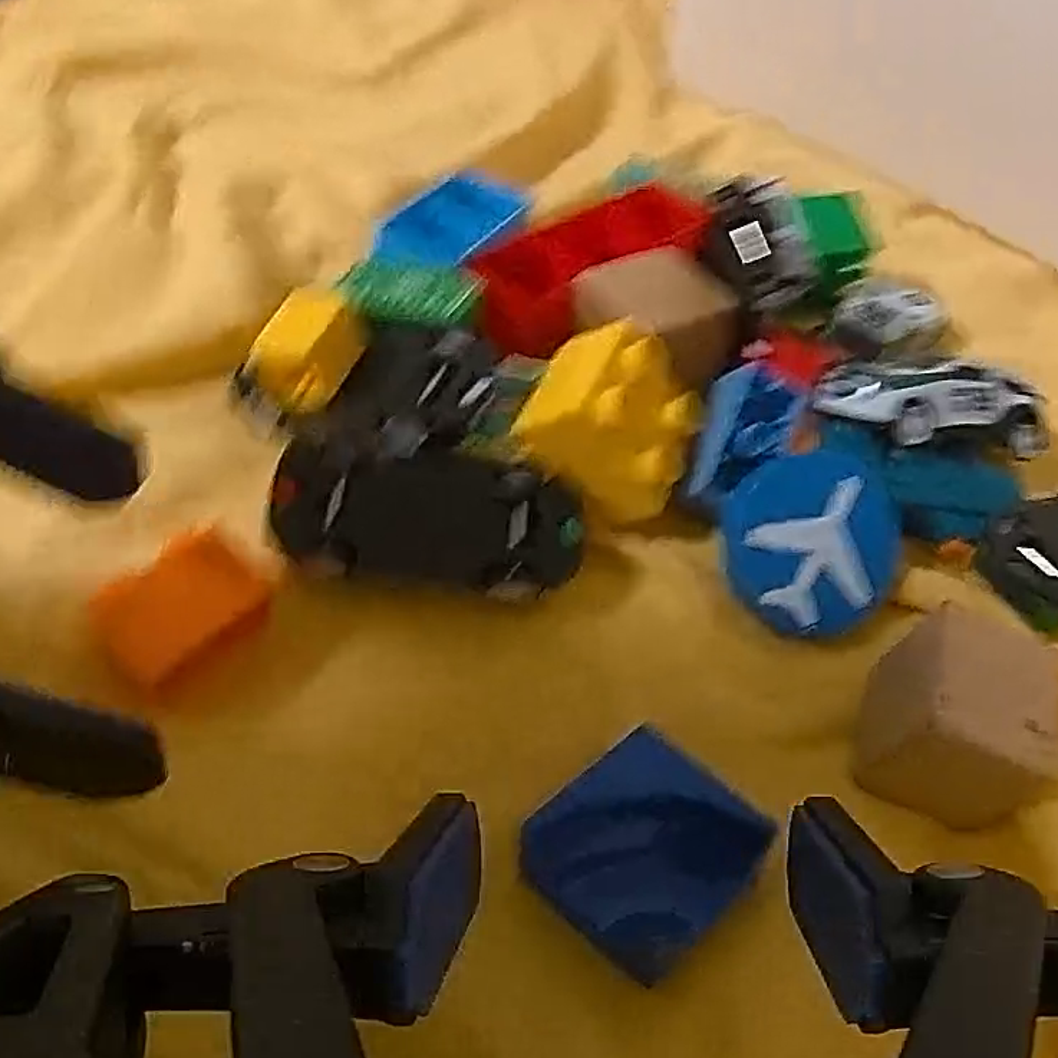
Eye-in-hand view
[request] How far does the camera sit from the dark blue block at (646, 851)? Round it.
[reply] ~17 centimetres.
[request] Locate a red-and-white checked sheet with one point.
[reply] I don't see the red-and-white checked sheet anywhere in the frame.
